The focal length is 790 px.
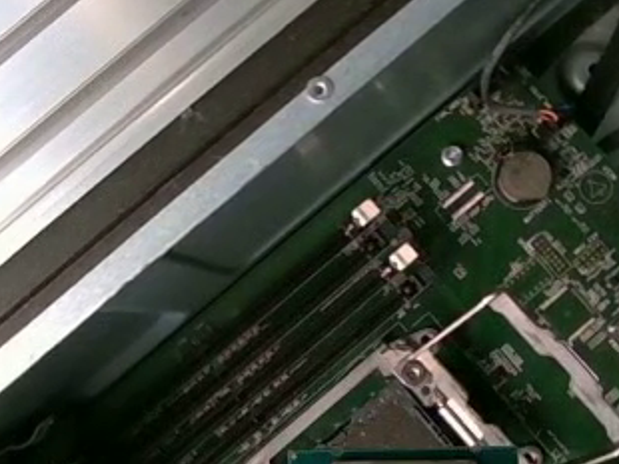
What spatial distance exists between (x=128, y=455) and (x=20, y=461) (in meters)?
0.038

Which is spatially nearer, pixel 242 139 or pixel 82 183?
pixel 242 139

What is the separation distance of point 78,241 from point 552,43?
0.742ft

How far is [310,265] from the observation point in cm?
29.6

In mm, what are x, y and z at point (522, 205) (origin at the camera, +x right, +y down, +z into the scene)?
(80, -10, 292)

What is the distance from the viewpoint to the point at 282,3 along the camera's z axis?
33.1 centimetres

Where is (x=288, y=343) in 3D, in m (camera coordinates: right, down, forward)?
(-0.007, 0.041, 0.294)

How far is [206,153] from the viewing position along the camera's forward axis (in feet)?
0.501

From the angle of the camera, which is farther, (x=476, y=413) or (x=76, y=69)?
(x=76, y=69)

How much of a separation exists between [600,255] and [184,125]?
191 millimetres

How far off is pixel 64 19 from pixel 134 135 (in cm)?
5.9

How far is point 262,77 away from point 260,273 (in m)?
0.153

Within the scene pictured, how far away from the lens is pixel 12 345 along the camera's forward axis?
14.9cm

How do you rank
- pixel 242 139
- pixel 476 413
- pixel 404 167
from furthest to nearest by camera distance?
pixel 404 167 → pixel 476 413 → pixel 242 139

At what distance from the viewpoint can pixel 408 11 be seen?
150mm

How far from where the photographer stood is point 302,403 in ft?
0.959

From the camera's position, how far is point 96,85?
0.333m

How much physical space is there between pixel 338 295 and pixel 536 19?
0.416 feet

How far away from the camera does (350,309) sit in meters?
0.293

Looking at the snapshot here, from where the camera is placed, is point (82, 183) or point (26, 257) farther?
point (82, 183)

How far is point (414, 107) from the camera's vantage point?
0.278m

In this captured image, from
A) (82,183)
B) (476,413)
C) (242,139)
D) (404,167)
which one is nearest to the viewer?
(242,139)

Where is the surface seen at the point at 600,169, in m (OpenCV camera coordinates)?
(0.110, -0.024, 0.293)
